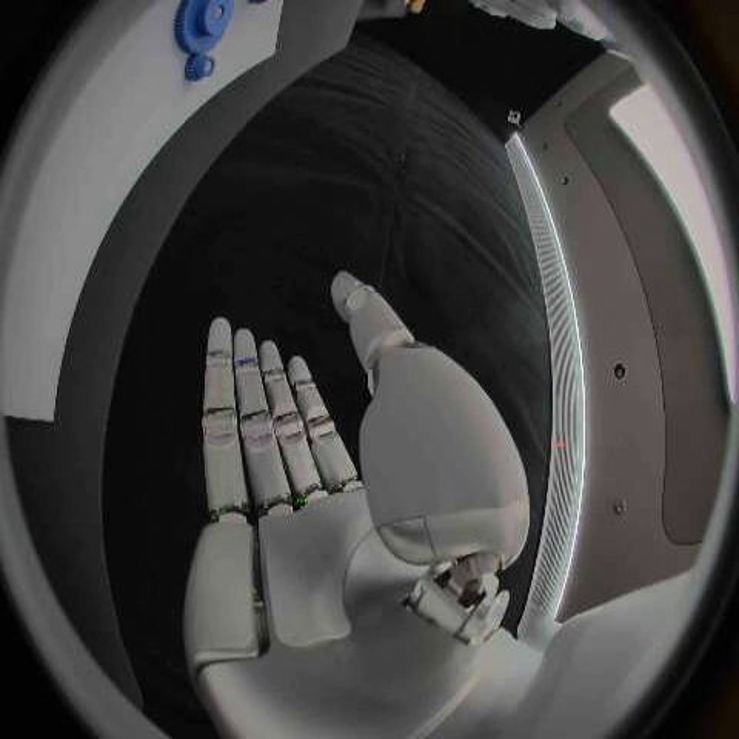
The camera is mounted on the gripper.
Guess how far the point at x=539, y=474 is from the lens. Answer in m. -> Somewhere near 0.866 meters.
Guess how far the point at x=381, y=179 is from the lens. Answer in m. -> Somewhere near 0.773 meters.
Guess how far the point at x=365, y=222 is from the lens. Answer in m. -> Somewhere near 0.703 meters.
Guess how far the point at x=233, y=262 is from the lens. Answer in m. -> Somewhere near 0.520 meters.
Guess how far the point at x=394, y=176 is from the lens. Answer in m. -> Somewhere near 0.808 meters.
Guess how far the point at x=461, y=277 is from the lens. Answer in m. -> Somewhere near 0.834 meters.
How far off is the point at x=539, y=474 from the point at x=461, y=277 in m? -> Straight line: 0.982 meters.
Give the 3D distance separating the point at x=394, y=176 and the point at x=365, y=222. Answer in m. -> About 0.336 meters, straight-line.
